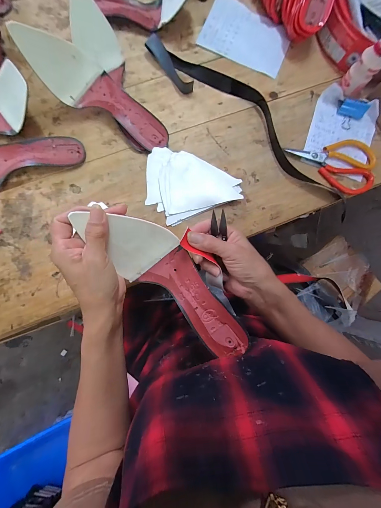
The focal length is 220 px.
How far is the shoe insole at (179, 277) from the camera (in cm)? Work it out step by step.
Opposite edges: (75, 211), (244, 352)
Actual size ≈ 29.0 cm
Apparent size = √((244 − 75)² + (352 − 211)²) = 220 px
Distance = focal length × actual size / apparent size = 220 × 29.0 / 220 = 29.0 cm
